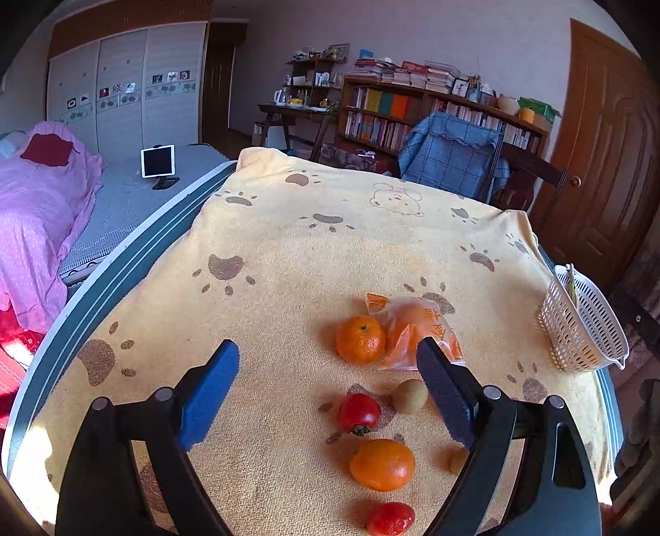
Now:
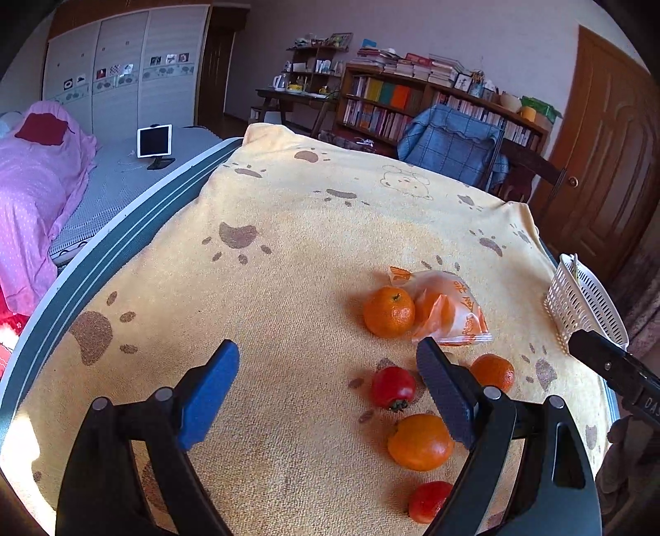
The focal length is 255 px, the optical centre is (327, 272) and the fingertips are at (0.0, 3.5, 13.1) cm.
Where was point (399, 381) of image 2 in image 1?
[363, 407]
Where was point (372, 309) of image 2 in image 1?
[343, 338]
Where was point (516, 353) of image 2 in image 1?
[500, 373]
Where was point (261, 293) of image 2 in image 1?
[243, 323]
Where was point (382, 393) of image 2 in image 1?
[345, 418]
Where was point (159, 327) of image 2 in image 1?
[154, 354]
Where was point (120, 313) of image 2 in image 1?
[121, 341]
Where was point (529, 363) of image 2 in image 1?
[516, 383]
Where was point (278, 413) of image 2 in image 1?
[253, 431]
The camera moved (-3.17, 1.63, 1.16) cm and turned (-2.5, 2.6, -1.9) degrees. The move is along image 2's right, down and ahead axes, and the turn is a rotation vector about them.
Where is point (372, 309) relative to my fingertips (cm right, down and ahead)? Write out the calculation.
Match in image 1: (343, 338)
Lens distortion: small
Corrected for the turn = (343, 338) rotated by (2.5, -2.6, 1.9) degrees = (329, 326)
Shift in x = 329 − 372 = -43 px
Pixels from centre = 329 − 327 = 2 px
Depth = (focal length × move right − pixels from centre × move ahead) ÷ shift = (255 × (-3.17) − 2 × 1.16) ÷ (-43) = (-808.35 − 2.32) ÷ (-43) = -810.67 ÷ (-43) = 18.9 cm
Right of the camera = (x − centre x) × depth ÷ focal length = (372 − 327) × 18.9 ÷ 255 = 3.3 cm
Down from the camera = (y − centre y) × depth ÷ focal length = (309 − 272) × 18.9 ÷ 255 = 2.7 cm
Offset = (right, down, depth) − fingertips = (3.3, 2.7, 18.9) − (0.0, 3.5, 13.1) = (3.3, -0.8, 5.8) cm
Between the fingers? no
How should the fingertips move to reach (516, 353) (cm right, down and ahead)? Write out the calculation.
Match in image 1: (500, 373)
Lens distortion: too large to triangulate
Estimated depth ≈ 20.4 cm
Right of the camera ≈ 19.9 cm
Down from the camera ≈ 8.6 cm
Offset = (right, down, depth) − fingertips = (19.9, 8.6, 20.4) − (0.0, 3.5, 13.1) = (19.9, 5.1, 7.3) cm
Between the fingers? no
